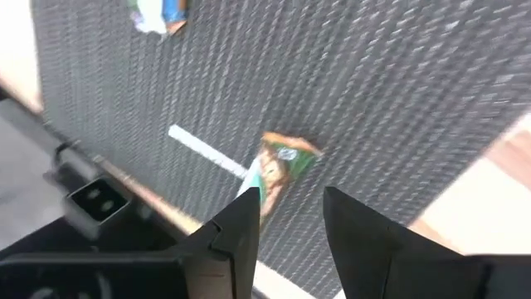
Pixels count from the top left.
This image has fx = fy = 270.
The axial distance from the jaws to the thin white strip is 120 mm.
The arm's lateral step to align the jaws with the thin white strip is 61 mm to the left.
